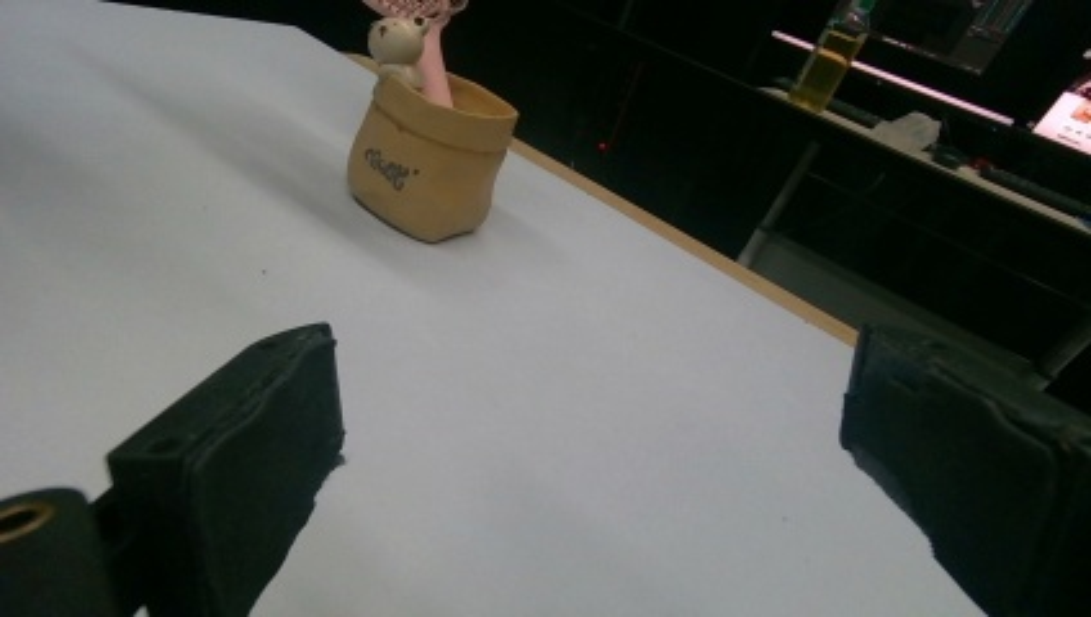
Input: Give the 3D coordinates of the yellowish bottle relative to the camera origin, in cm, with the axis convention x right, y down, z forward.
Output: [59.2, -53.9, 110.2]
Input: If the camera's axes are x right, y down, z forward, what are the coordinates of the small tan cup relative to the camera, in cm?
Output: [-5.8, -8.2, 28.6]
